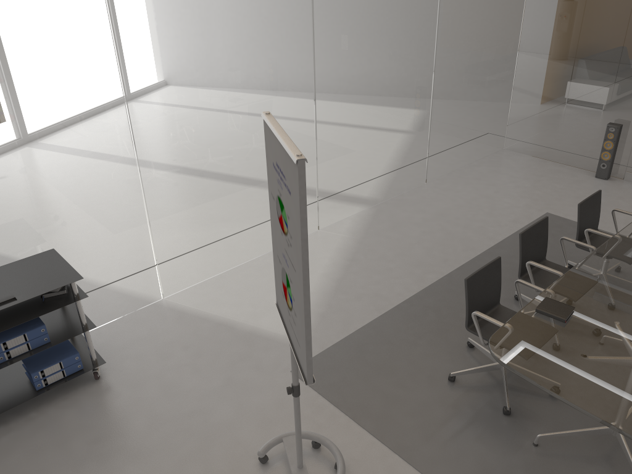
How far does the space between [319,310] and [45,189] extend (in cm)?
232

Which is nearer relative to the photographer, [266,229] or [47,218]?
[47,218]

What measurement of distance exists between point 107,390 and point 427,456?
2241 mm

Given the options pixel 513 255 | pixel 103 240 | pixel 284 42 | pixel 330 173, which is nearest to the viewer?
pixel 103 240

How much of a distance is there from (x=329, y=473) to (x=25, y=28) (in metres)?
3.33

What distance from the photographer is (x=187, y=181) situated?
4647 millimetres

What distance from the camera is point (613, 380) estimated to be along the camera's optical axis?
2.84m

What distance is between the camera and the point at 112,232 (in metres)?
4.34

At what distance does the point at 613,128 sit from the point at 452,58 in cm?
218

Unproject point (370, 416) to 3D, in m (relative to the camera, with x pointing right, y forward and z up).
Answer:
(0.36, 3.61, -1.18)

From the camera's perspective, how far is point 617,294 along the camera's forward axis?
353cm

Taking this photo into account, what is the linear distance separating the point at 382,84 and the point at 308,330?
4.19 m

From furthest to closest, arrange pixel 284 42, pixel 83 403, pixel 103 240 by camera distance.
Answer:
pixel 284 42 > pixel 103 240 > pixel 83 403

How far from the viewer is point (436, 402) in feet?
12.2

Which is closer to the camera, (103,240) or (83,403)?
(83,403)

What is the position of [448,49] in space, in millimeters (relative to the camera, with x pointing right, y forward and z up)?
(1561, 6452, 2208)

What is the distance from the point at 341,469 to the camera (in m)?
3.13

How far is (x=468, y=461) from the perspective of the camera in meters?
3.28

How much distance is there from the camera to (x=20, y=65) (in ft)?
11.5

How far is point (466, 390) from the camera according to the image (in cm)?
379

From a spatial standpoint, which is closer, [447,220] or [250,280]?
[250,280]

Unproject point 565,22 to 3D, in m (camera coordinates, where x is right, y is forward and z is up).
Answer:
(3.15, 6.90, 2.70)

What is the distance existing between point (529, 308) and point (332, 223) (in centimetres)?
298
